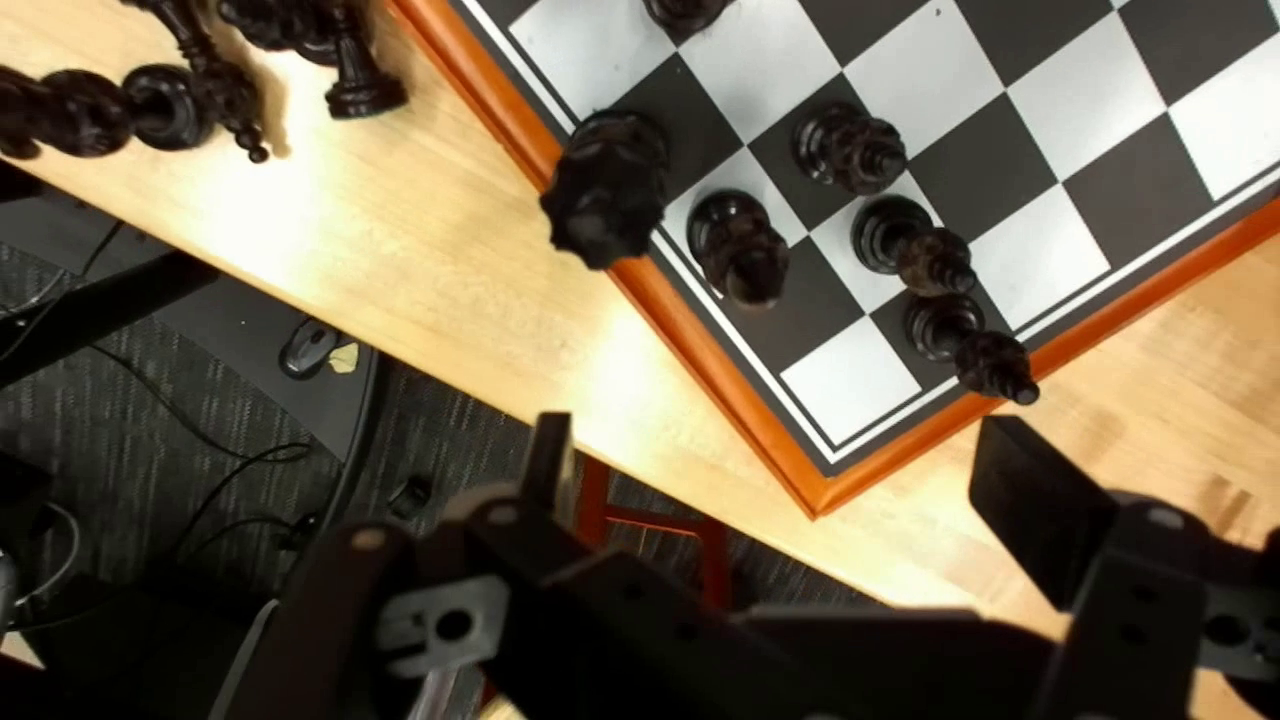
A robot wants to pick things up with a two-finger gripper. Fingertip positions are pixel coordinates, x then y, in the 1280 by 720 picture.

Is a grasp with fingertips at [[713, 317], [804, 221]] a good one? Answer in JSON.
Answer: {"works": true}

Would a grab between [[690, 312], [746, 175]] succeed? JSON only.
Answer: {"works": false, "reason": "blocked"}

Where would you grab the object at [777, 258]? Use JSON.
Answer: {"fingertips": [[705, 318], [772, 184]]}

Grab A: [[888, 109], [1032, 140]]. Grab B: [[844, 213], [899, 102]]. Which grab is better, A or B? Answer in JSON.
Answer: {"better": "B", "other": "finger_hits_object"}

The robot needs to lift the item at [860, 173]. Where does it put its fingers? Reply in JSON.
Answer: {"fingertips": [[823, 219], [884, 78]]}

